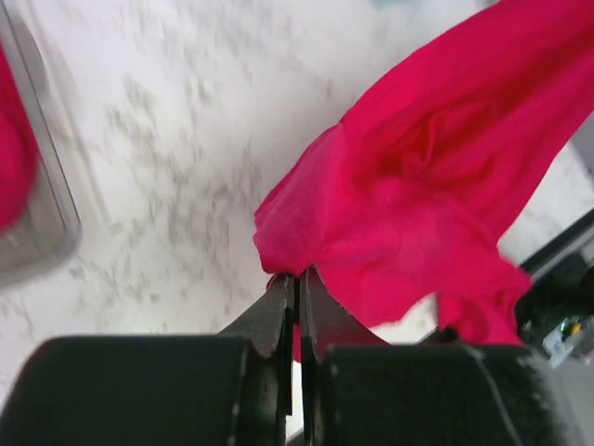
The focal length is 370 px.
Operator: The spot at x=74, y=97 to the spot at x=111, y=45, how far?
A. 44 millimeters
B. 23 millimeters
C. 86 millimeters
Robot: C
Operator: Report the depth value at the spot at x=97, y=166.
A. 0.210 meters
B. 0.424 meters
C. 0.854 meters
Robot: B
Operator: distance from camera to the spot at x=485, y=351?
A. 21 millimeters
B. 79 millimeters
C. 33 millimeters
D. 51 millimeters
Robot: C
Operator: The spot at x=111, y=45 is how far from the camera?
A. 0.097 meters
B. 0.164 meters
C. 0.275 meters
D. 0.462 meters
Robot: D
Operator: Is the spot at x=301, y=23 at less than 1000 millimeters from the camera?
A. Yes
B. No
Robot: A
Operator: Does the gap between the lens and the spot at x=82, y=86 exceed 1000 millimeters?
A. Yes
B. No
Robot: B
